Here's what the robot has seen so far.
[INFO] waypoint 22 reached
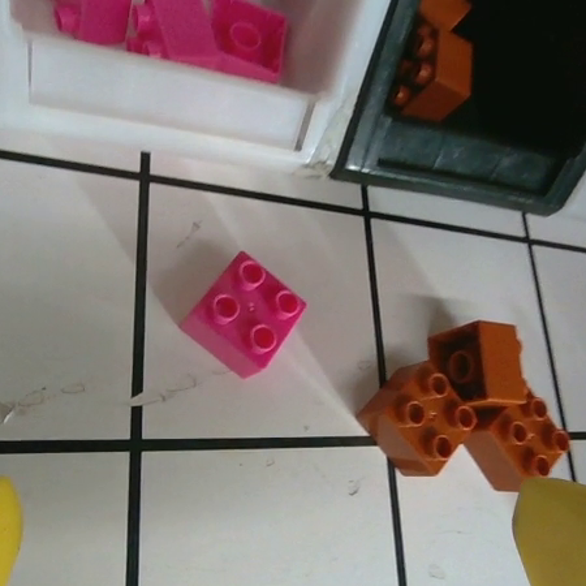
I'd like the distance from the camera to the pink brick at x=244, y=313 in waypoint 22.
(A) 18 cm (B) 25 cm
(A)
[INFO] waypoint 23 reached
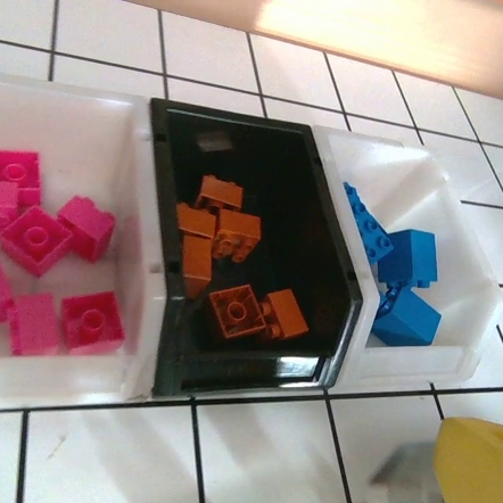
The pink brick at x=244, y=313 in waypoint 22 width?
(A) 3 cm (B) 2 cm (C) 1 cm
(A)
